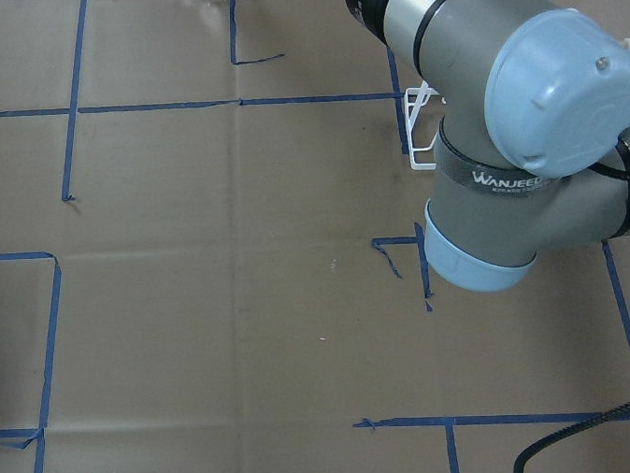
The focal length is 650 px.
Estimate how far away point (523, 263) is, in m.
0.44
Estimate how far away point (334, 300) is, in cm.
84.5
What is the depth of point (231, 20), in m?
1.04
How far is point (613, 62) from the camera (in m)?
0.32
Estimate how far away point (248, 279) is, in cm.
86.3
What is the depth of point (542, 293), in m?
0.83
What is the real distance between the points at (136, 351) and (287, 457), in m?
0.23
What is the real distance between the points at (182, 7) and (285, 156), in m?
0.33
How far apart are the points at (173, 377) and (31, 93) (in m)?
0.51
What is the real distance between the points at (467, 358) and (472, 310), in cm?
6.5
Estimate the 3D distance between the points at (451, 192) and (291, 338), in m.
0.44
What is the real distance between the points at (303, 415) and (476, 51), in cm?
53.0
